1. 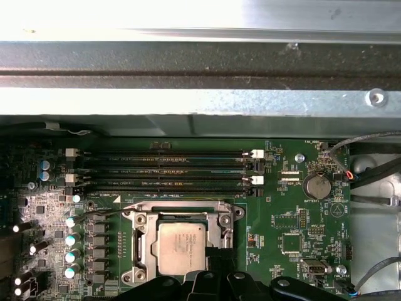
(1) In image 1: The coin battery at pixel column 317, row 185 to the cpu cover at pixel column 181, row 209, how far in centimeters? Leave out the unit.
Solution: 11.5
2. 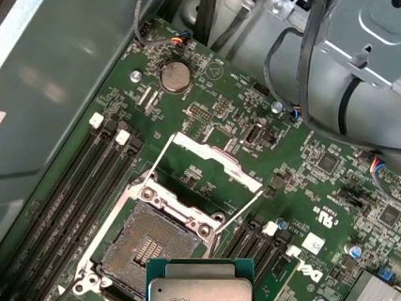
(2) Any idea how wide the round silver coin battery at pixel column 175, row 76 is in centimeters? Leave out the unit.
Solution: 2.1
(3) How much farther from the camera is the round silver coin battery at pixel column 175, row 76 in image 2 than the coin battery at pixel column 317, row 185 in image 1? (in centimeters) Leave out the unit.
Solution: 5.2
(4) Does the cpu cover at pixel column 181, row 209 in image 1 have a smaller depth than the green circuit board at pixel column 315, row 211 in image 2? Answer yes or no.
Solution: Yes
